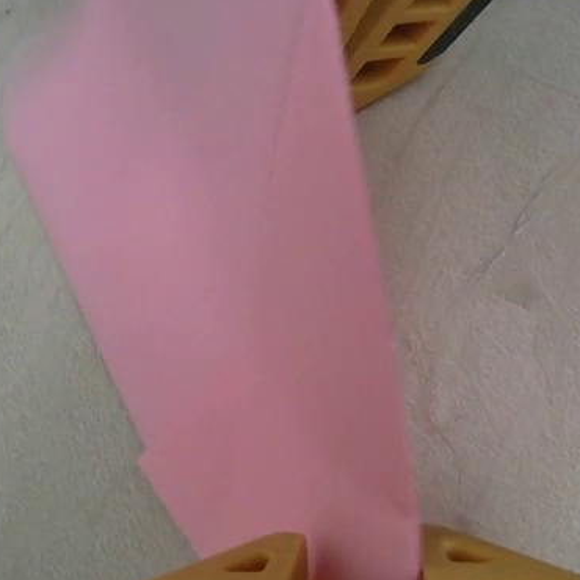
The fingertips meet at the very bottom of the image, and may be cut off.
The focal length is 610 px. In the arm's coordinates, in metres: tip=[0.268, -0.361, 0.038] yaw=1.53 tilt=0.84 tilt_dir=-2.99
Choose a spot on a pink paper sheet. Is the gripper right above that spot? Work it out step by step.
Pink paper sheet: at (182, 126)
Spot straight below the gripper: (353, 552)
Gap right in the image ≈ -0.047 m
Gap up in the image ≈ 0.101 m
Image right, in the arm's axes = (cos(yaw), sin(yaw)) = (cos(1.53), sin(1.53)) = (0.041, 0.999)
Image up, in the arm's axes = (-sin(yaw), cos(yaw)) = (-0.999, 0.041)
Move = gap right × image right + gap up × image up = -0.047 × (0.041, 0.999) + 0.101 × (-0.999, 0.041) = (-0.103, -0.043) m
Target = tip + move = (0.268, -0.361) + (-0.103, -0.043) = (0.165, -0.404) m
Distance to move = √((-0.103)² + (-0.043)²) = 0.112 m
Lined up (within 0.02 m)? 0.112 ≥ 0.02, so no
